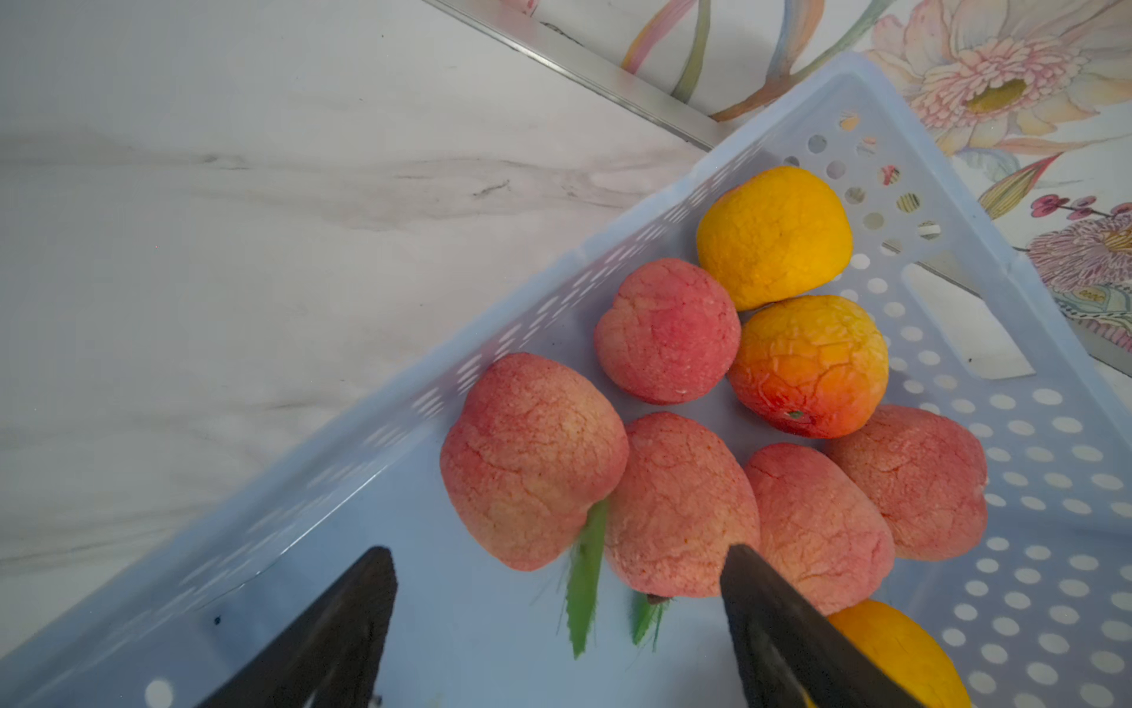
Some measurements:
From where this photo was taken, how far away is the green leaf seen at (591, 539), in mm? It's roughly 129 millimetres from the lens.
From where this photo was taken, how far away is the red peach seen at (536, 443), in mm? It's roughly 118 millimetres from the lens.
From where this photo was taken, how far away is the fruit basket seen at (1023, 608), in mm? It's roughly 186 millimetres from the lens.
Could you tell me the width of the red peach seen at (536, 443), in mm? About 50 millimetres, judging by the image.
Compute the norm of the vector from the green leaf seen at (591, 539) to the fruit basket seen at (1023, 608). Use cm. About 22.2 centimetres.
